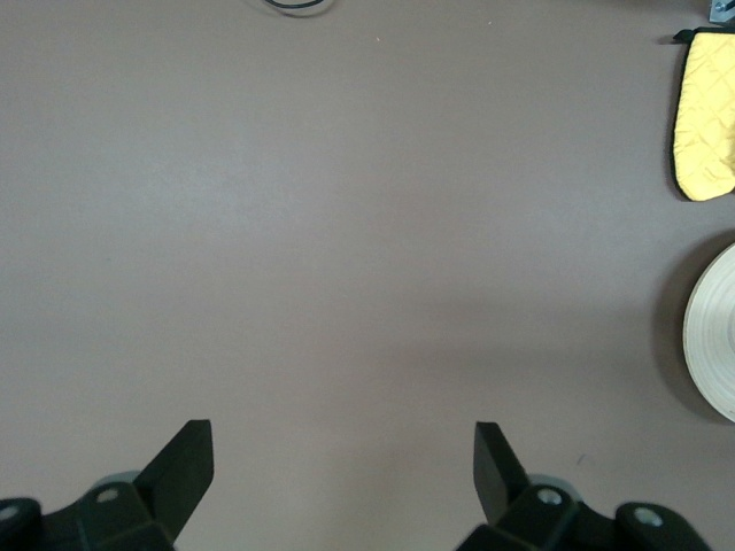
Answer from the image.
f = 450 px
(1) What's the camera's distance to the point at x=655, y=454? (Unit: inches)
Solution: 26.6 in, roughly.
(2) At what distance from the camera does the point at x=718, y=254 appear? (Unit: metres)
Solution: 0.648 m from the camera.
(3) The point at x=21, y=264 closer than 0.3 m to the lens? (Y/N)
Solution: N
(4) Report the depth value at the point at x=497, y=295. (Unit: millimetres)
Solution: The camera is 645 mm from the point at x=497, y=295.
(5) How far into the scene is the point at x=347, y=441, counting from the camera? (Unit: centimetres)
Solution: It's about 66.1 cm away.
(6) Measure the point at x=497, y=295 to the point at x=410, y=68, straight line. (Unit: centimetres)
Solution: Straight line: 34.2 cm.
